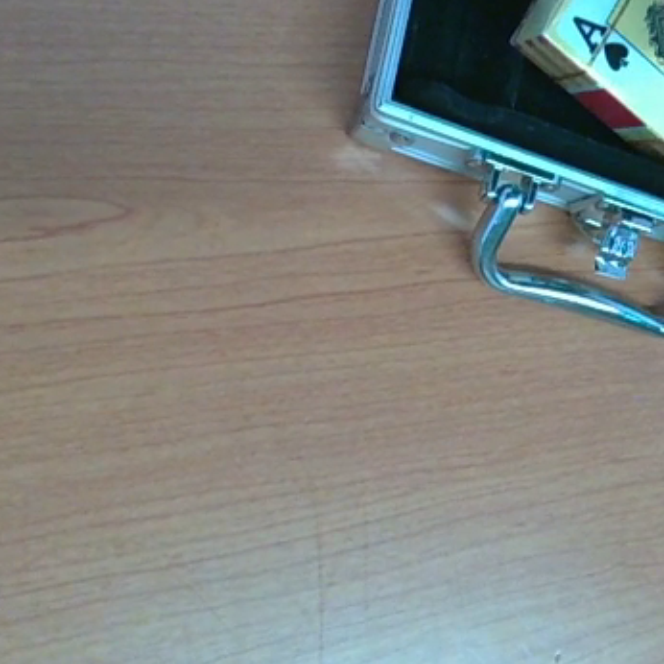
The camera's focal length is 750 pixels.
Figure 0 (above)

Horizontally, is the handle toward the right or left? right
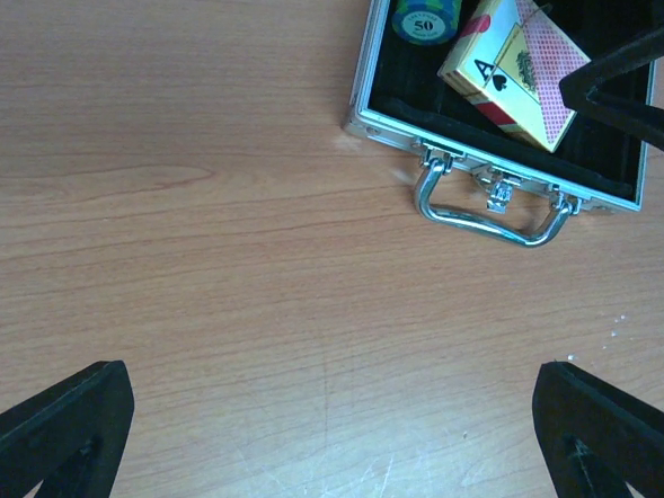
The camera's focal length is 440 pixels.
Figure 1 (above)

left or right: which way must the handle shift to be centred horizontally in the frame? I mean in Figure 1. left
